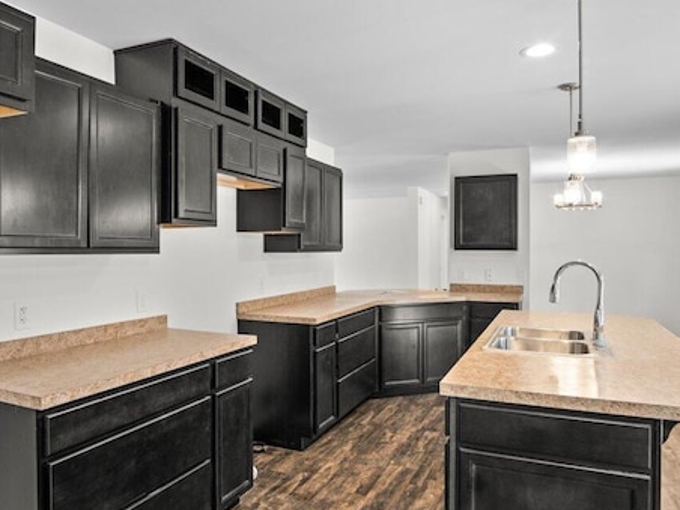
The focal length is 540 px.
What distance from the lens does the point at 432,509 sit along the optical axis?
9.36 feet

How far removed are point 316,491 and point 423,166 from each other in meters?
4.42

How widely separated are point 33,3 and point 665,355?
306 centimetres

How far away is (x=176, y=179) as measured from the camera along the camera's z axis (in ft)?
8.75

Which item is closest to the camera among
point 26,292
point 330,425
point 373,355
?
point 26,292

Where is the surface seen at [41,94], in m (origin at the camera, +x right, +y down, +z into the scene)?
(-1.17, -0.63, 2.02)

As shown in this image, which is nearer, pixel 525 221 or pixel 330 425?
pixel 330 425

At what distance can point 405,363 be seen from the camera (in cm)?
496

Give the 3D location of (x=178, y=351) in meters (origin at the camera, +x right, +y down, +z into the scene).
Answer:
(-0.74, 0.44, 2.41)

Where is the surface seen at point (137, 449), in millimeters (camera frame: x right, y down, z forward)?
(-800, 765, 2089)

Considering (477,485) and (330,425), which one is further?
(330,425)

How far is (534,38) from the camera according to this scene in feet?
8.76

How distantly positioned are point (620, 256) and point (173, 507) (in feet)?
24.4

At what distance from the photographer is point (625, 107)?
3.99 meters

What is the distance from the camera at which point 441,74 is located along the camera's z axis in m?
3.21

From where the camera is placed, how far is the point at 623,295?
7953 millimetres

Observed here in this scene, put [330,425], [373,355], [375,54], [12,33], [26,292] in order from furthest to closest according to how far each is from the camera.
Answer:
[373,355] → [330,425] → [375,54] → [26,292] → [12,33]

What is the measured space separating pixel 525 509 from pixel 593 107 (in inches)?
121

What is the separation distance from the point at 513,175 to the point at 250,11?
3.73 metres

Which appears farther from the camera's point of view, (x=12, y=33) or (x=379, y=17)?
(x=379, y=17)

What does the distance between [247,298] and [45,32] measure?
7.07ft

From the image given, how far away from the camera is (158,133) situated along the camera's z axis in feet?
8.58

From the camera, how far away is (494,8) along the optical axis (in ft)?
7.62
